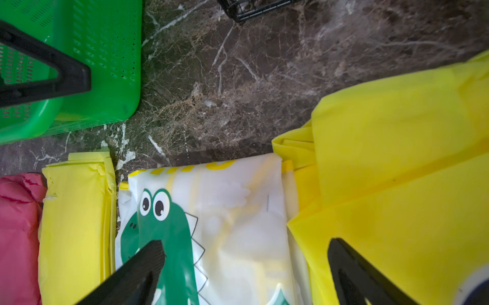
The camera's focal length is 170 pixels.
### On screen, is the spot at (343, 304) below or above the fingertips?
below

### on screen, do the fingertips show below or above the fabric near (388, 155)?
below

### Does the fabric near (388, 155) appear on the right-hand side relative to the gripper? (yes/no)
yes

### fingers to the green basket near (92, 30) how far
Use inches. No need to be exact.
approx. 10 in

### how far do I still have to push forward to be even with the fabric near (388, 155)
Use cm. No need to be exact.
approx. 4 cm

